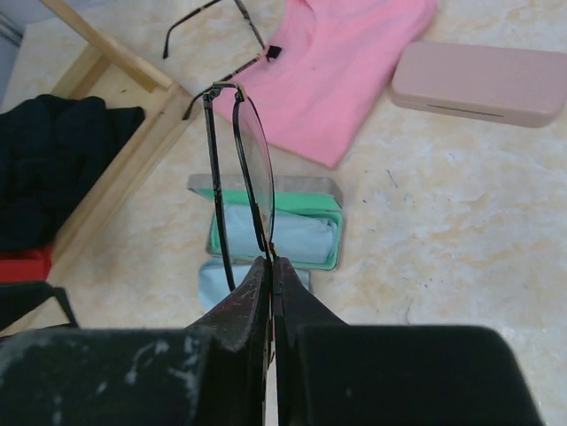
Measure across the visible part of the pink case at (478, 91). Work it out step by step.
Real span ~ 7.4 cm
Opposite edges: (476, 118), (483, 46)
Apparent span = sqrt((483 - 476)**2 + (118 - 46)**2) = 72 px
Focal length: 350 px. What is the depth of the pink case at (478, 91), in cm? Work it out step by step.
Distance = focal length * real span / apparent span = 350 * 7.4 / 72 = 36.0 cm
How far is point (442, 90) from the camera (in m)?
0.362
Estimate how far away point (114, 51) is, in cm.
46.3
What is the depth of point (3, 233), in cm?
39.9
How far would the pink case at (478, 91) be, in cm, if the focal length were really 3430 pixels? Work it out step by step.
Distance = focal length * real span / apparent span = 3430 * 7.4 / 72 = 352.5 cm
